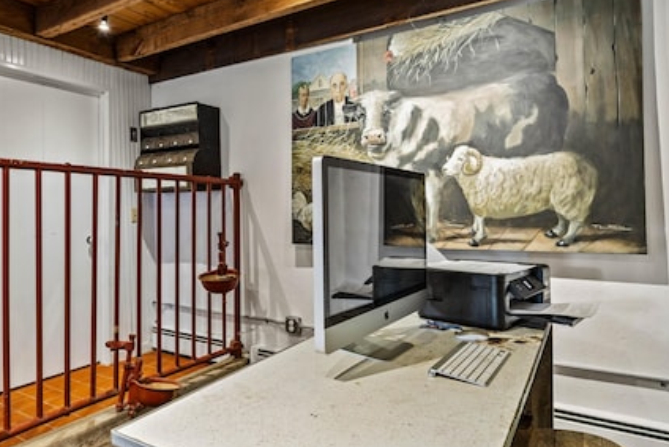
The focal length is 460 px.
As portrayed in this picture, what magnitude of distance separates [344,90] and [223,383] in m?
1.99

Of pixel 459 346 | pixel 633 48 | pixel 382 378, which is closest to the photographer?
pixel 382 378

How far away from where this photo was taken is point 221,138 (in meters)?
3.21

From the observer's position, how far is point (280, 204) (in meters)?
3.01

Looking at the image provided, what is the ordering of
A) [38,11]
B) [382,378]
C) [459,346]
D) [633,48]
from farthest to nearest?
1. [38,11]
2. [633,48]
3. [459,346]
4. [382,378]

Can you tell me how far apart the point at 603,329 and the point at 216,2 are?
108 inches

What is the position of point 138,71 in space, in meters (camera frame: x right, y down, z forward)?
(-1.57, -1.21, 3.50)

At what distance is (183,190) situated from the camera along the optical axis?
326 centimetres

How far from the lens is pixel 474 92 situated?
2.34m

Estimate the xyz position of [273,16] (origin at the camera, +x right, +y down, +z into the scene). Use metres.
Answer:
(-0.36, -1.20, 2.61)

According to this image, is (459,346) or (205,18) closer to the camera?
(459,346)

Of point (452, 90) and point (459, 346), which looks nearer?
point (459, 346)

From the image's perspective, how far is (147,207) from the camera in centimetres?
355

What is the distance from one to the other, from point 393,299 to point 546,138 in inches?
49.6

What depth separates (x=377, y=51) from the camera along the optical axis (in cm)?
259

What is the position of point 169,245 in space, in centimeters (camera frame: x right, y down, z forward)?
(-130, 17, 350)

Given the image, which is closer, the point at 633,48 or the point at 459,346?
the point at 459,346

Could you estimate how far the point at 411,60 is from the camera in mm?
2493

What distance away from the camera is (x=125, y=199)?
3.47 metres

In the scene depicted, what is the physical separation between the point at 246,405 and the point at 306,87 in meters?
2.19

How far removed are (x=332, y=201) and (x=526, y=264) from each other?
4.34ft

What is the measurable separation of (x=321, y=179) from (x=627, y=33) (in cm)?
175

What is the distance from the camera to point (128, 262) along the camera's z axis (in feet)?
11.3
